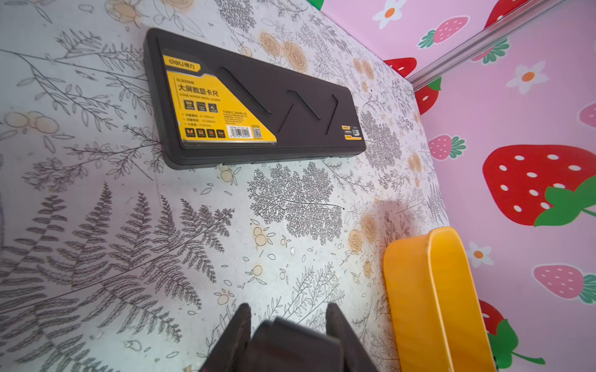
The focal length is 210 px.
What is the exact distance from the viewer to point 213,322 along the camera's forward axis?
0.149 metres

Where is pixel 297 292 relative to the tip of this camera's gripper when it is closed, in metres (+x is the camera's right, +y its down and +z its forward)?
(0.008, 0.036, 0.104)

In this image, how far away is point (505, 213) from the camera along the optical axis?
498 millimetres

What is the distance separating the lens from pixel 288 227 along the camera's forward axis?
0.208m

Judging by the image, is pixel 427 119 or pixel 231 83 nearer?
pixel 231 83

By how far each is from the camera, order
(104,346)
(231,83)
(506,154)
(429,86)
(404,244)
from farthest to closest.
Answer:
(429,86), (506,154), (404,244), (231,83), (104,346)

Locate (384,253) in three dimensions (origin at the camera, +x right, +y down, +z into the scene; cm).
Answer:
(13.6, 7.9, 29.9)

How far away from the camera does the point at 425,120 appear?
629 millimetres

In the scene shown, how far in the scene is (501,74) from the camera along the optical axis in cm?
50.2

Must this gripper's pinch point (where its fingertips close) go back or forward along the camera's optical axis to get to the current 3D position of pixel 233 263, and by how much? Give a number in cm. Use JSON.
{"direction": "forward", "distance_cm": 7.2}

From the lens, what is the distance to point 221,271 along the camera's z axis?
0.523ft

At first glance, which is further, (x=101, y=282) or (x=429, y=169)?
(x=429, y=169)

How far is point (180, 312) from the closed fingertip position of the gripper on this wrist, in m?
0.087

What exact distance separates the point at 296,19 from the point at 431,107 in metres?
0.521

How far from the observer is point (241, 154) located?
166mm

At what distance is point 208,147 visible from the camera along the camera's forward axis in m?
0.147

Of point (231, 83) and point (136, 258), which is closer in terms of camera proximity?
point (136, 258)

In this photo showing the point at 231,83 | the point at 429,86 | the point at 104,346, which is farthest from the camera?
the point at 429,86

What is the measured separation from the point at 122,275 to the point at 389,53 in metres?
0.647

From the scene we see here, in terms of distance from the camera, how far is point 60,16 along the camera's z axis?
132 mm

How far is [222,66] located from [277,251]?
0.155 m

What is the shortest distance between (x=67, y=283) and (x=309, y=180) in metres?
0.201

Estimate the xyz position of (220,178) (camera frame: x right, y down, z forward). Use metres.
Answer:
(-0.058, -0.012, 0.175)

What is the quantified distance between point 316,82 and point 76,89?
21.2cm

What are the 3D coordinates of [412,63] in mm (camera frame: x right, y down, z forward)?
(338, -337, 572)

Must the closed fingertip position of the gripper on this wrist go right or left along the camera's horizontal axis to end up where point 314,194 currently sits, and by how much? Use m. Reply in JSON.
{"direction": "right", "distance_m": 0.030}

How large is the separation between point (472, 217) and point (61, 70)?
0.756 m
